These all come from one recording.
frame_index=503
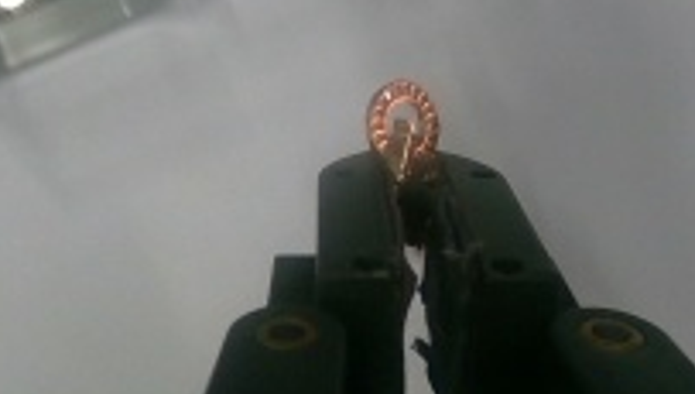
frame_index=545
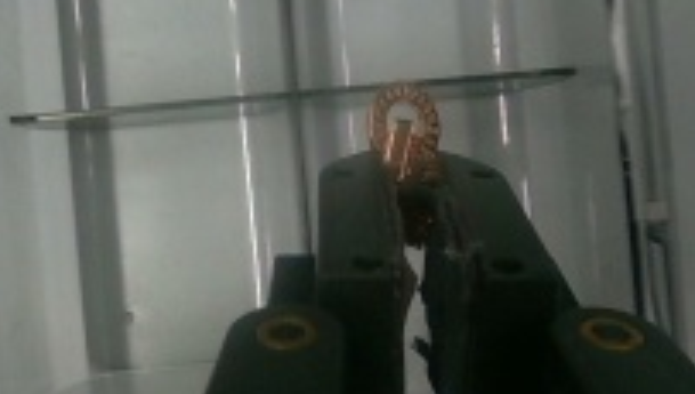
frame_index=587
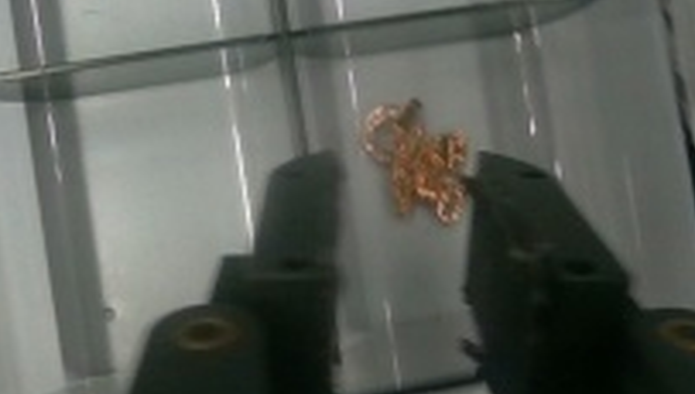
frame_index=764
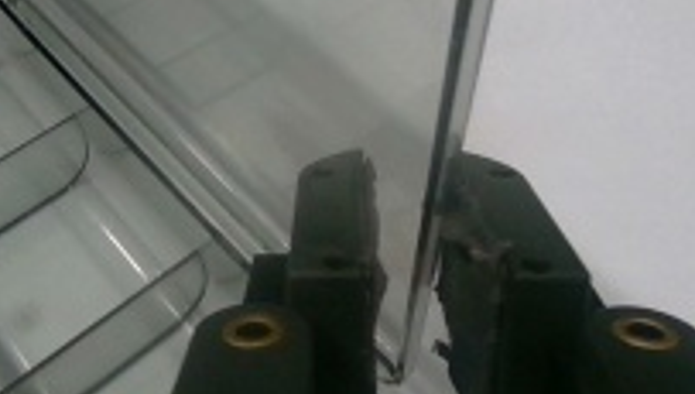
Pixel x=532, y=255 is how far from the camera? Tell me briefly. Close to 79 mm.
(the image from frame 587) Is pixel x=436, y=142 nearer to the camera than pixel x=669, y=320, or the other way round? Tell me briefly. Looks like pixel x=669, y=320.
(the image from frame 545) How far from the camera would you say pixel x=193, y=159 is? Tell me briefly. Roughly 176 mm from the viewpoint.
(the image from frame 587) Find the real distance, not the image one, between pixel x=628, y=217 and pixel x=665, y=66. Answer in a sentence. I'd say 34 mm.
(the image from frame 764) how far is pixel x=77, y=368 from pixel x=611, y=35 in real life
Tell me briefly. approx 199 mm
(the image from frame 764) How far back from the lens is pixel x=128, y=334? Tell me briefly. Roughly 192 mm from the viewpoint.
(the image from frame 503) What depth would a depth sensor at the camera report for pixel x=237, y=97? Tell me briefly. 177 mm.
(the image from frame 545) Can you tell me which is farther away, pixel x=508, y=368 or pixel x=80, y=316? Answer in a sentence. Pixel x=80, y=316 lies farther out.
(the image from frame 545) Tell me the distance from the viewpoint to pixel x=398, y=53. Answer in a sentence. That's 178 mm.
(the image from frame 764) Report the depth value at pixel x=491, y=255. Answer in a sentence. It's about 81 mm away.
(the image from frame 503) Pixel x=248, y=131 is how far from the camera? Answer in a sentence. Pixel x=248, y=131 sits about 178 mm away.
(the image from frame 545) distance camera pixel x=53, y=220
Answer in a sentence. It's 173 mm away.
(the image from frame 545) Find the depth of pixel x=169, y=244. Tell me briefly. About 176 mm from the camera.
